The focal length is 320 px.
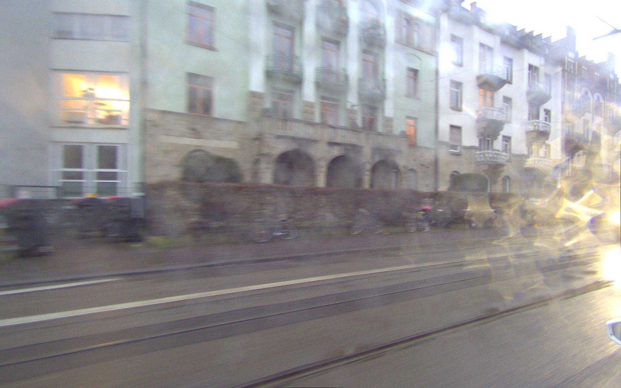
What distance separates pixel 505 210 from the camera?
1952cm

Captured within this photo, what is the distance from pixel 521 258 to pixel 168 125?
14.8 meters

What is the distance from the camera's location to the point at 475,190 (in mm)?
17673

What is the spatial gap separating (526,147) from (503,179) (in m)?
4.35

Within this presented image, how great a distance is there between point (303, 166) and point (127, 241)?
33.5 feet

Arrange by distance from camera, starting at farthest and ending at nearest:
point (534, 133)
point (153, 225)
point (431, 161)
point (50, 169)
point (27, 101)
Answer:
point (534, 133) > point (431, 161) > point (50, 169) > point (27, 101) > point (153, 225)

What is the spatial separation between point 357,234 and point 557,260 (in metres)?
6.32

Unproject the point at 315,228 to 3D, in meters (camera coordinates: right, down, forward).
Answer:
(0.10, 1.18, 12.18)

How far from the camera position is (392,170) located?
893 inches

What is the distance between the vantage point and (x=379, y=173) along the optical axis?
69.3 ft

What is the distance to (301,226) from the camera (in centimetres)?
1206

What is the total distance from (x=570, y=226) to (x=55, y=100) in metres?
29.0

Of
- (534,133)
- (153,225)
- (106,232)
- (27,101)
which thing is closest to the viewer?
(153,225)

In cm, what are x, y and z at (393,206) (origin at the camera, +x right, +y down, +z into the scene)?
(377, 44, 1482)

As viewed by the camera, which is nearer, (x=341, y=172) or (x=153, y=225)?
(x=153, y=225)

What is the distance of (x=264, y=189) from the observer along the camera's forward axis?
11.4 meters

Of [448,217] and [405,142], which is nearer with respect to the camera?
[448,217]

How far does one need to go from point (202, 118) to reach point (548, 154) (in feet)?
117

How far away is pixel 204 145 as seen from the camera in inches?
628

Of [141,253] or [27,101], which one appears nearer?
[141,253]

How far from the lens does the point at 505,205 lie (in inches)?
773

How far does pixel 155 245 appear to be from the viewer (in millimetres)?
9389

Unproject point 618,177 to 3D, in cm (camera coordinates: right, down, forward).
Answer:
(4202, -255, 4381)
